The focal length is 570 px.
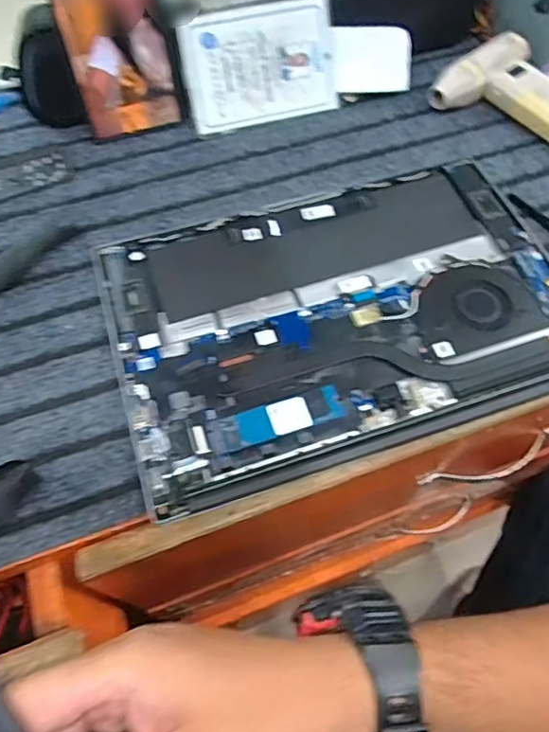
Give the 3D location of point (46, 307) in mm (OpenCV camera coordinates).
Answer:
(-166, -43, 416)

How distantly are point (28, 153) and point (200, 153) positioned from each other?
150 millimetres

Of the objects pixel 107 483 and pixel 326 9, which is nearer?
pixel 107 483

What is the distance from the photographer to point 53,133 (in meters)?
0.50

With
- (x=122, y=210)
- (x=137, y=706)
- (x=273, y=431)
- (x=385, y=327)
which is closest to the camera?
(x=137, y=706)

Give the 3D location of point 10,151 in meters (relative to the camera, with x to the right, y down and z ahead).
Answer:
(-0.232, -0.188, 0.492)

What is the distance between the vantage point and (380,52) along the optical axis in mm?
502

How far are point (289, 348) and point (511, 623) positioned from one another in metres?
0.20

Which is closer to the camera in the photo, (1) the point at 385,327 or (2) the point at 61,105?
(1) the point at 385,327

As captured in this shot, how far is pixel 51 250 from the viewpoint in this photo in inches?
17.38

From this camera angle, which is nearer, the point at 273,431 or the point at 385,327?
the point at 273,431

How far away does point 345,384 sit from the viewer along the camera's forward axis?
37.4cm

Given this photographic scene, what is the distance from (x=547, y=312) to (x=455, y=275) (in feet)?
0.22

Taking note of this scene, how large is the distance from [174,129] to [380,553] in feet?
1.86

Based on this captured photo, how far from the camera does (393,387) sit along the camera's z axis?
0.37m

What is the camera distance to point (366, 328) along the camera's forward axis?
0.39m

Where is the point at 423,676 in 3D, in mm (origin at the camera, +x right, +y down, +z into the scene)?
(59, 123, 235)

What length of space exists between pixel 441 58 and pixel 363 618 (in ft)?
1.71

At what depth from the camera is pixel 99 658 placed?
0.22m

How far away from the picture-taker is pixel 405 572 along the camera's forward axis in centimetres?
107.8

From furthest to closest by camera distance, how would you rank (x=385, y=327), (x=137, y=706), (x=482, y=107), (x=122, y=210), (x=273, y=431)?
1. (x=482, y=107)
2. (x=122, y=210)
3. (x=385, y=327)
4. (x=273, y=431)
5. (x=137, y=706)

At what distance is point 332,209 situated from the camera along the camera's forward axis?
0.45m

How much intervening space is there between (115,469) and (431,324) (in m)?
0.23
